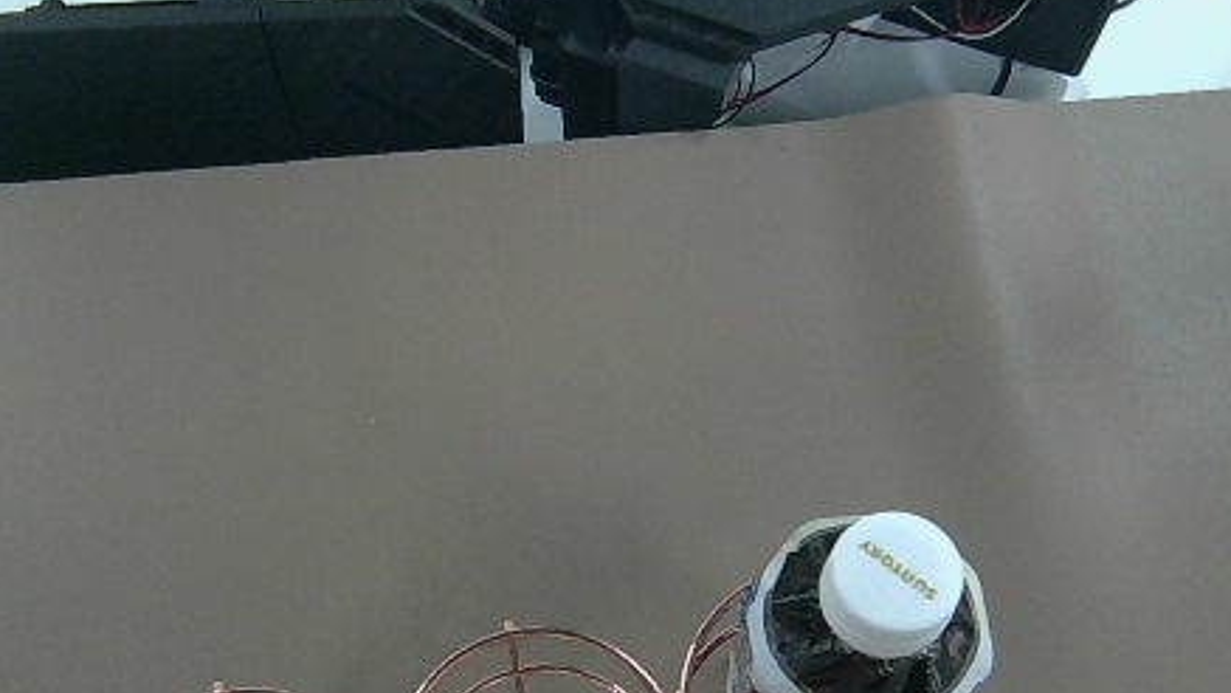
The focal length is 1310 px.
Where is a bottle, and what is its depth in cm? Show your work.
Position in the image: (863, 646)
Edges: (742, 615), (991, 662)
Span in pixels = √((991 − 742)² + (662 − 615)²) = 253 px
Actual span ≈ 6.2 cm
Distance from the camera = focal length × actual span ÷ span in pixels = 1310 × 6.2 ÷ 253 = 32.1 cm
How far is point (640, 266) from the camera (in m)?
0.557
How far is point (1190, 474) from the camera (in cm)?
53.0
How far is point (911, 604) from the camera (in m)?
0.292
